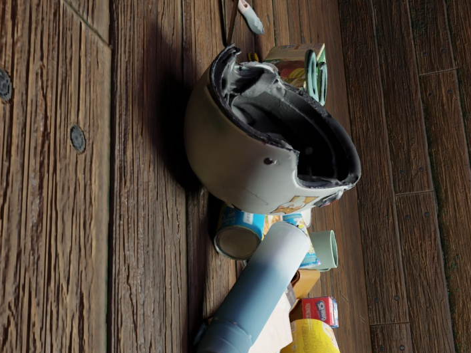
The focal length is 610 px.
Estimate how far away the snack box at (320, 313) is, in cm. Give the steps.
Edge pixels: (303, 312), (338, 312)
Actual span ≈ 7.3 cm
Span in the image = 338 - 303 = 35 px
Distance = focal length * actual span / span in the image = 610 * 7.3 / 35 = 127.2 cm
